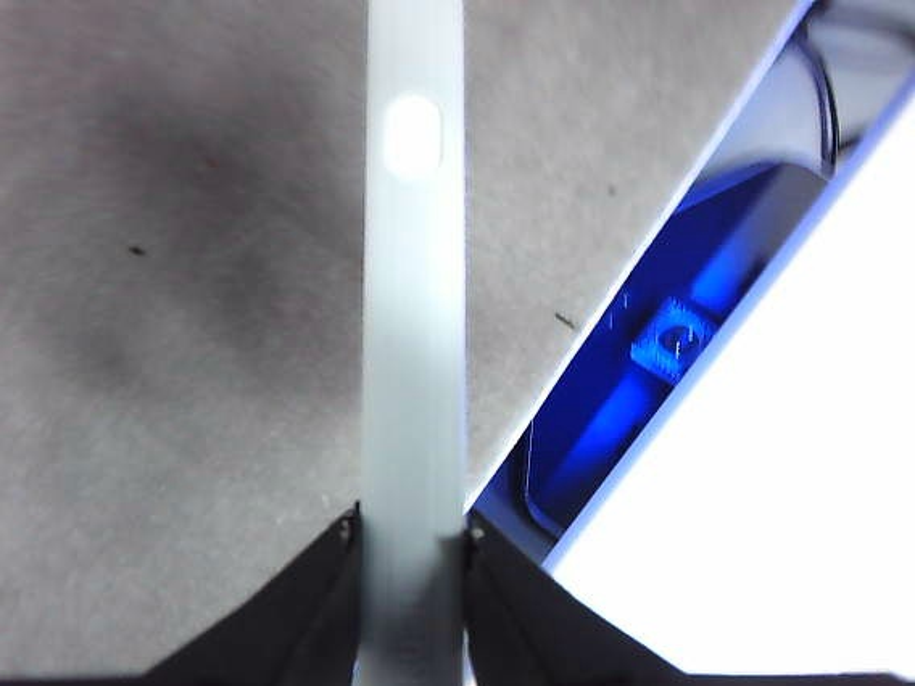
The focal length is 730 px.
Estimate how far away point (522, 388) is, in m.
0.262
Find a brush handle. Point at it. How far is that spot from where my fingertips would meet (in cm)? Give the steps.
Where the fingertips would meet: at (410, 535), depth ≈ 13.3 cm
Brush handle: at (413, 324), depth ≈ 11.5 cm
Forward = object depth - fingertip depth = 11.5 - 13.3 = -1.8 cm
Right of the fingertips ≈ 0.0 cm
Down from the fingertips ≈ -3.7 cm
Total distance = √(forward² + right² + down²) = √((-1.8)² + 0.0² + (-3.7)²) = 4.1 cm
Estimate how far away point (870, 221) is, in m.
0.257
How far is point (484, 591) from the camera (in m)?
0.106
